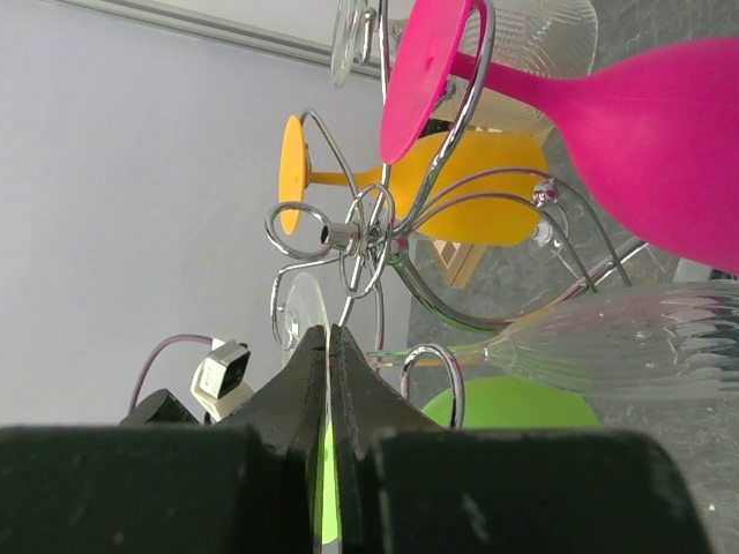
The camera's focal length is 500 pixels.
**Looking at this photo, is point x=629, y=207 or point x=312, y=28 farther from where the picture was taken?**
Point x=312, y=28

**Need depth of point x=148, y=326 from the camera. (in centimeters)**
About 79.6 cm

**Estimate the true distance between point x=173, y=399 and point x=148, y=326. (in centimeters)**
About 36.5 cm

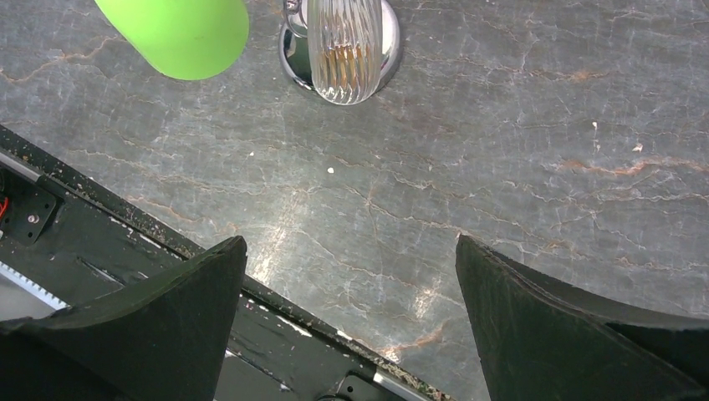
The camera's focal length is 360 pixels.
**Need depth of point x=288, y=371 from the camera. (in centimeters)**
About 38.8 cm

**Estimate the true distance between point x=351, y=228 and point x=328, y=282. (in centimeters)**
About 6.5 cm

